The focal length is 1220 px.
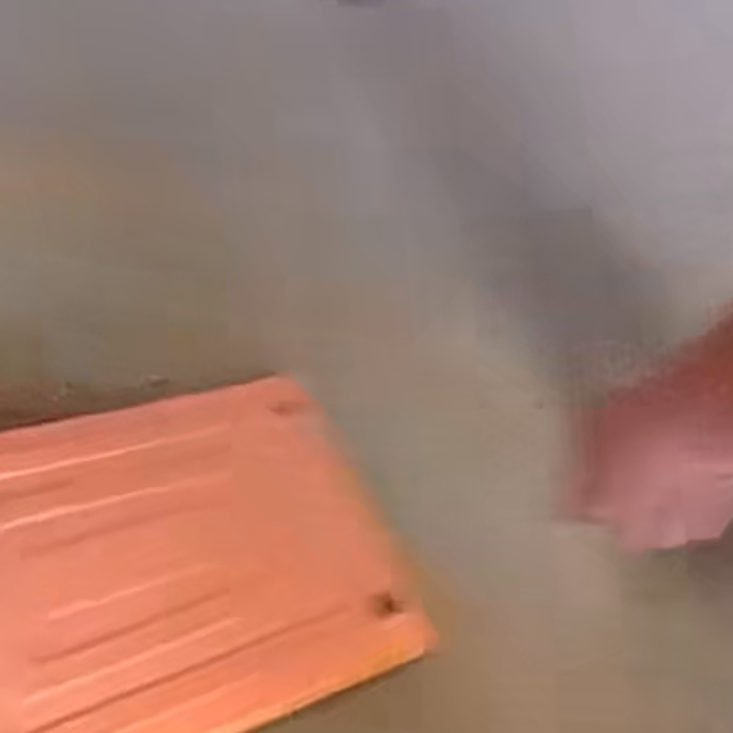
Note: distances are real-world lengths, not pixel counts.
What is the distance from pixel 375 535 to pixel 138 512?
6.26 inches

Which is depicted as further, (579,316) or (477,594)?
(579,316)

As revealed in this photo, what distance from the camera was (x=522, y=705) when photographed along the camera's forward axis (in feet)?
2.63

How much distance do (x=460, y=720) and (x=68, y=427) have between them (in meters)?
0.34

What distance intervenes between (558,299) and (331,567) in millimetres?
403

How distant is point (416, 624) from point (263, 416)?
0.19m

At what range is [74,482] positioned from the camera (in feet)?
2.69

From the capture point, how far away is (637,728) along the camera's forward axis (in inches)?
31.95

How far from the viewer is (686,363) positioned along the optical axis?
52.8 centimetres

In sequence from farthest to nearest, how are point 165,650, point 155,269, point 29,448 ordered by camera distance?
point 155,269 > point 29,448 > point 165,650

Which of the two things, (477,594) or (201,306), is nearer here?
(477,594)

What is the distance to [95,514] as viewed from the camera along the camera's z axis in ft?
2.63

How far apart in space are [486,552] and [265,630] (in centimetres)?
15.8

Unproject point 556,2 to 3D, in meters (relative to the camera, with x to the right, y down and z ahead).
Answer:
(0.231, -0.444, 1.518)

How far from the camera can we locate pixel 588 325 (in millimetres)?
1106

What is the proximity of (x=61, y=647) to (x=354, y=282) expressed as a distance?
45.3cm

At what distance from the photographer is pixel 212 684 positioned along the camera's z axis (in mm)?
754

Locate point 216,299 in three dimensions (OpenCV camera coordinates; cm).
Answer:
(-13.2, -5.9, 106.3)

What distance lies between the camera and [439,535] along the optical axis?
32.61 inches

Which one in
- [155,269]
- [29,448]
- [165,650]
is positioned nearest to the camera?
[165,650]

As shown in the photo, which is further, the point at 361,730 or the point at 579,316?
the point at 579,316

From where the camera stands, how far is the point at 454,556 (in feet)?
2.69

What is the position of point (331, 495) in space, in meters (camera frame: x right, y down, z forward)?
(-0.024, 0.089, 0.834)
